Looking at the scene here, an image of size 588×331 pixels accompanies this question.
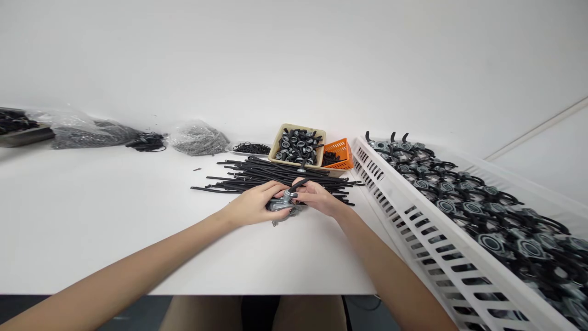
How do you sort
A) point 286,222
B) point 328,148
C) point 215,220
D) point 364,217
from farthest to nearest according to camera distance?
point 328,148, point 364,217, point 286,222, point 215,220

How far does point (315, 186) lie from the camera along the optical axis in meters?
0.29

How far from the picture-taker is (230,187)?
1.133 ft

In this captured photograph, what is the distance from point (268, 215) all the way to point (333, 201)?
0.12 metres

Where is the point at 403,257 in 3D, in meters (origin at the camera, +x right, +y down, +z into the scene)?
(0.204, 0.233, 0.276)

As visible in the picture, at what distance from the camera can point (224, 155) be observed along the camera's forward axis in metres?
0.48

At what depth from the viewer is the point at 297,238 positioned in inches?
10.79

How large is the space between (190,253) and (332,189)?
1.036ft

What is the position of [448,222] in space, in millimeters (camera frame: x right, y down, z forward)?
(224, 113, 215)

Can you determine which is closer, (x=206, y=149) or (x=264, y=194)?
(x=264, y=194)

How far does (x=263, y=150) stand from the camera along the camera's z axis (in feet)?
1.70

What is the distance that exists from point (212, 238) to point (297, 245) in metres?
0.14

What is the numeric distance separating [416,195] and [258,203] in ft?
0.94

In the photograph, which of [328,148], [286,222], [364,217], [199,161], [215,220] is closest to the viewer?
[215,220]

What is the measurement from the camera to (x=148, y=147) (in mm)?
445

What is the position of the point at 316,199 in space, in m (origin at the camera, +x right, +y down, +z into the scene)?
(0.035, 0.080, 0.256)

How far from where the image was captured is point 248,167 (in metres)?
0.38

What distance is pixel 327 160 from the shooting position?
483 mm

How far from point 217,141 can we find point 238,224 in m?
0.36

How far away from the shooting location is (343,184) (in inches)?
15.96

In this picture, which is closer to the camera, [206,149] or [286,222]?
[286,222]

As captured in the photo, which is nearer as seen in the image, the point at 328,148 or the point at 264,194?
the point at 264,194

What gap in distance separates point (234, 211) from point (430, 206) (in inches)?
12.89
